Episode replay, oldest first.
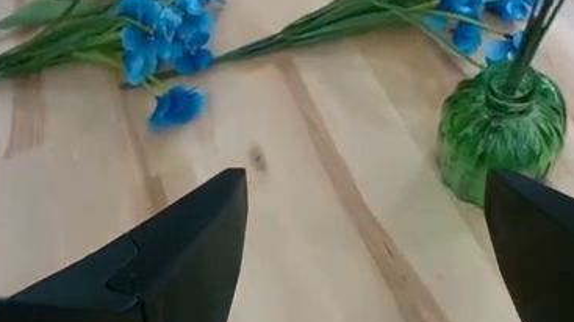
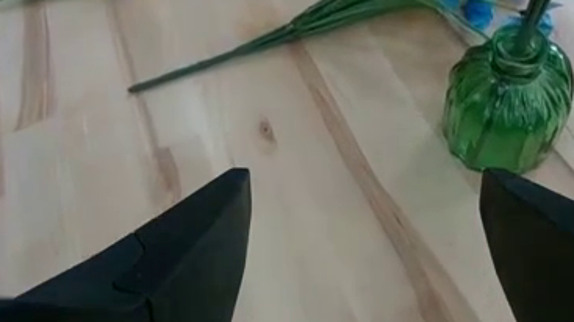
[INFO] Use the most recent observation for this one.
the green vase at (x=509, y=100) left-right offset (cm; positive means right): 8
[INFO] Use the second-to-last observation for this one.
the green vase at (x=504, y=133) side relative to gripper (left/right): right
